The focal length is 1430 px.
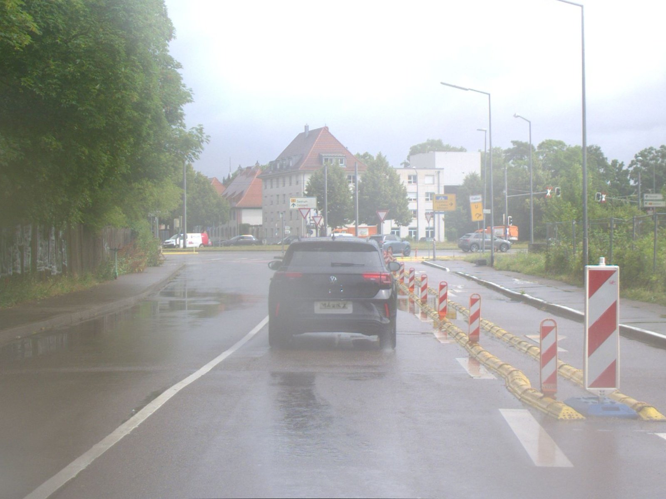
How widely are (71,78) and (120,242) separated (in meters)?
31.0

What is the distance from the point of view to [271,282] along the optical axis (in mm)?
18660

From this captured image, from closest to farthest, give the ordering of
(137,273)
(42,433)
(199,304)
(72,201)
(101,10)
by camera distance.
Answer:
1. (42,433)
2. (199,304)
3. (101,10)
4. (72,201)
5. (137,273)

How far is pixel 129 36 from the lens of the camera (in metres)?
28.6

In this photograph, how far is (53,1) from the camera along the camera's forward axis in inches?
1070

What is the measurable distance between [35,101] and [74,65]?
113cm

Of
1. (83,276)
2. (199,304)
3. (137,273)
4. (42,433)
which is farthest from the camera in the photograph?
(137,273)

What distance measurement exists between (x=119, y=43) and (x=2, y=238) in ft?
22.1

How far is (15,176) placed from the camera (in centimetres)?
2754

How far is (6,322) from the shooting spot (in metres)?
25.8

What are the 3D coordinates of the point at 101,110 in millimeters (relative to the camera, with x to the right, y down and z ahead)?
(-4514, -2686, 27700)

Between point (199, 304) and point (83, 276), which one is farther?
point (83, 276)

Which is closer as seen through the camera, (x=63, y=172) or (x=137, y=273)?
(x=63, y=172)

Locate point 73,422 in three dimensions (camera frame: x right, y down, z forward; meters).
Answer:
(-2.16, 1.44, 11.86)

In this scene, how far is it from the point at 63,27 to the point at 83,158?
3460 millimetres

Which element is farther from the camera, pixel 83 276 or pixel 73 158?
pixel 83 276

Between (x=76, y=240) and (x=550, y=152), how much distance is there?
3142 cm

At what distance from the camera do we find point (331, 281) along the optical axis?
61.3ft

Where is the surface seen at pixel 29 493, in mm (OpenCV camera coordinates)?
(-1813, 1451, 8487)

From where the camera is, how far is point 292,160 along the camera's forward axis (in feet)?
61.9

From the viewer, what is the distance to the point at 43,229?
37.1 m

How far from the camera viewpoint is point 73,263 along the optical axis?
4165 cm

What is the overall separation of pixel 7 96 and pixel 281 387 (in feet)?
42.4
